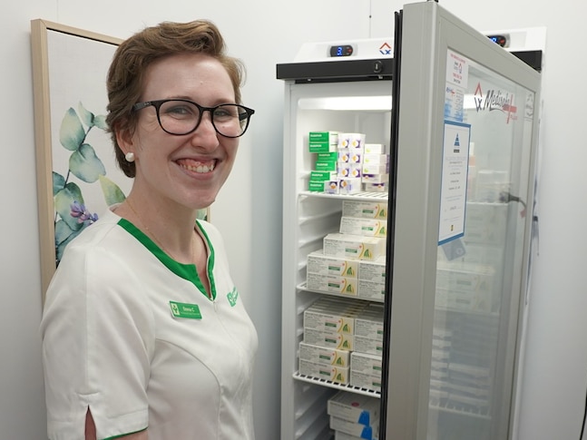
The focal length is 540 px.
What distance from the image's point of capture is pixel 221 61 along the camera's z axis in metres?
1.17

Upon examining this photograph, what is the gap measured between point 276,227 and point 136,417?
5.10 feet

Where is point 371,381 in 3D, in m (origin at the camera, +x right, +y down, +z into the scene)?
(0.32, 0.65, 2.18)

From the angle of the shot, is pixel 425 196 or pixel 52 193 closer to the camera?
pixel 425 196

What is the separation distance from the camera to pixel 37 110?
1328mm

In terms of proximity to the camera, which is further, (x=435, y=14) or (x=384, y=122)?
(x=384, y=122)

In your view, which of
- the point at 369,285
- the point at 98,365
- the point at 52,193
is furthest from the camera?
the point at 369,285

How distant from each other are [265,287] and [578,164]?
1.47m

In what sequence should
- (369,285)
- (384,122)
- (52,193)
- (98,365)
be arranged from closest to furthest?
1. (98,365)
2. (52,193)
3. (369,285)
4. (384,122)

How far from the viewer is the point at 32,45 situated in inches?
52.2

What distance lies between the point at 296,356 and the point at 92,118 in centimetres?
135

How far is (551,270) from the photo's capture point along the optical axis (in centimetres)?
239

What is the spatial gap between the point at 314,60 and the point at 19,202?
1.18 meters

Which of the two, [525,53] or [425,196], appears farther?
[525,53]

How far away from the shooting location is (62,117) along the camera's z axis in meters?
1.37

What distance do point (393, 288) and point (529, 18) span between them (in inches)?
78.0

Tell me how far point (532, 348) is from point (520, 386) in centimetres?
23

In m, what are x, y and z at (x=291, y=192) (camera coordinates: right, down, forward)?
(-0.01, -0.11, 2.17)

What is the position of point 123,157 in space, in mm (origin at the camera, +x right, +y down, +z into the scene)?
(-379, -140, 1227)

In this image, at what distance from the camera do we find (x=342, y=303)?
242cm

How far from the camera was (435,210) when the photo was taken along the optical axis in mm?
867

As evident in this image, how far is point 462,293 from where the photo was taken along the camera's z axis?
3.89 feet

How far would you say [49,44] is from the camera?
4.33 ft
